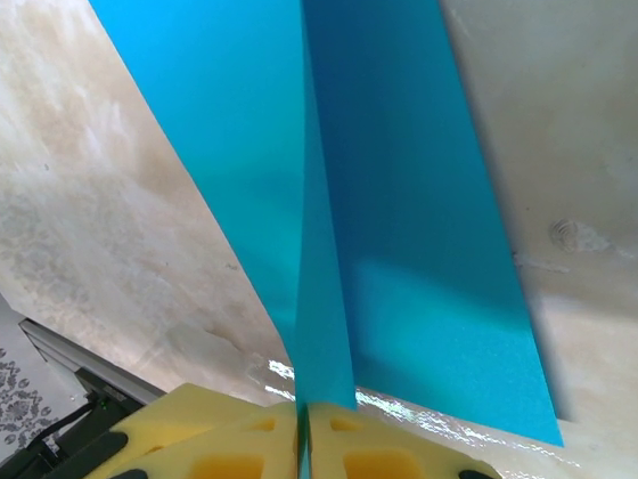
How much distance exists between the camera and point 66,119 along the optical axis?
185 millimetres

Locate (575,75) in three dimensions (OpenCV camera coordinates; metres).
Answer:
(0.040, -0.025, 0.071)

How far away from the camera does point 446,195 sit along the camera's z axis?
0.313 ft

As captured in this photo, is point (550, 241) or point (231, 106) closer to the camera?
point (550, 241)

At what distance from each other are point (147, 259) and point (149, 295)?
0.033 m

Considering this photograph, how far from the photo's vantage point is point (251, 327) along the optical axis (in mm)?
182

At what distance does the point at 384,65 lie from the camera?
0.089 m

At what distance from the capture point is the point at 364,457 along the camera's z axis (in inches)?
2.74

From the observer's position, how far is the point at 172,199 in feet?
0.544

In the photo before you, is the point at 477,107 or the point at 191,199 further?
the point at 191,199

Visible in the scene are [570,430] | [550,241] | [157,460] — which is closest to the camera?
[157,460]

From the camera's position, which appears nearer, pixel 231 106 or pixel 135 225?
pixel 231 106

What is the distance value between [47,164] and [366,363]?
0.629 feet

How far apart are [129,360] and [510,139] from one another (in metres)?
0.331

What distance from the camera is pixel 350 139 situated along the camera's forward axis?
102 mm

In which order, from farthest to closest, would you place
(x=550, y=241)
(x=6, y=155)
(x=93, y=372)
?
(x=93, y=372), (x=6, y=155), (x=550, y=241)

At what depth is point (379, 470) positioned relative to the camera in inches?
2.78

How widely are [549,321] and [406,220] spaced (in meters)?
0.037

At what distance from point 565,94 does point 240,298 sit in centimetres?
13.1

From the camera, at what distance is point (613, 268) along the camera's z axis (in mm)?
83

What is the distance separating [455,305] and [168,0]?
0.104m

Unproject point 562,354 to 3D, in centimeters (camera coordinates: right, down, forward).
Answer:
(5.3, 2.5, 9.9)

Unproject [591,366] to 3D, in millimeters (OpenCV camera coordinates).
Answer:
(58, 27, 96)
